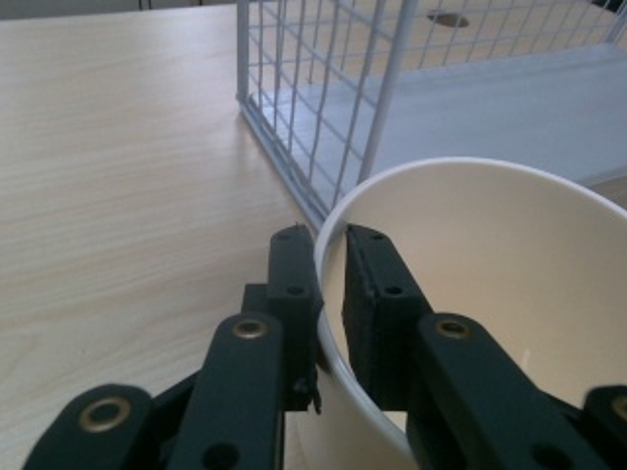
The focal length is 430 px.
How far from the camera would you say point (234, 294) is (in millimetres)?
205

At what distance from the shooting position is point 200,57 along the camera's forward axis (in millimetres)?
361

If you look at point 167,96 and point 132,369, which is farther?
point 167,96

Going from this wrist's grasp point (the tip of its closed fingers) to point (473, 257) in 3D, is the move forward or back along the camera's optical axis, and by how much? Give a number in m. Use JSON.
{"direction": "forward", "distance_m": 0.069}

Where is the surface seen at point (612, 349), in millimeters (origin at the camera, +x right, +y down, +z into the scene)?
(97, 37, 144)

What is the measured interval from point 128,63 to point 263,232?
0.705 feet

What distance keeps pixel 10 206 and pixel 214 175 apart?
0.373ft

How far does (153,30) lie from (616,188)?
1.317ft

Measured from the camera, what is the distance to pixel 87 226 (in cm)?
22.0

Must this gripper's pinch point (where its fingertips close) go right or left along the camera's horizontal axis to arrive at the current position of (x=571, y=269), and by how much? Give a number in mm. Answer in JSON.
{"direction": "right", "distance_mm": 93}

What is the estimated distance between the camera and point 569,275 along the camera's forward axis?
0.165 metres

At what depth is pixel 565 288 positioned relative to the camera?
0.168m

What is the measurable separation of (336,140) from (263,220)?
3.01 inches

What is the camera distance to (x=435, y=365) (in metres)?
0.065

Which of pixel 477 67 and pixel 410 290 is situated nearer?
pixel 410 290

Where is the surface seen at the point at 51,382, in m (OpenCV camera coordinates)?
(-0.105, 0.060, 0.164)

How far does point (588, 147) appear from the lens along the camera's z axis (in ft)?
1.009

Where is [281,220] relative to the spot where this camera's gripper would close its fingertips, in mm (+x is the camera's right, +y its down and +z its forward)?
(-21, -16, 129)

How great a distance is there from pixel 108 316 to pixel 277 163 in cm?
13.5

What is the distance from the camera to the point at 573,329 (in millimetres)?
167

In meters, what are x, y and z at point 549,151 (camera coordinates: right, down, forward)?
(0.159, -0.056, 0.297)

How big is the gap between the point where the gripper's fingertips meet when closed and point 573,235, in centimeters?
10.1

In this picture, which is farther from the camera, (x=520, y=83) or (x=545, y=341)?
(x=520, y=83)

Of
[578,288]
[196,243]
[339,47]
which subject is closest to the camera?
[578,288]

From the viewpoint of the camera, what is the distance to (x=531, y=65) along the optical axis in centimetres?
38.7

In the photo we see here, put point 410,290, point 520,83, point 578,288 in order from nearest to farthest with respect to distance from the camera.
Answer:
point 410,290, point 578,288, point 520,83

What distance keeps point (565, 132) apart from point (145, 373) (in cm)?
31.8
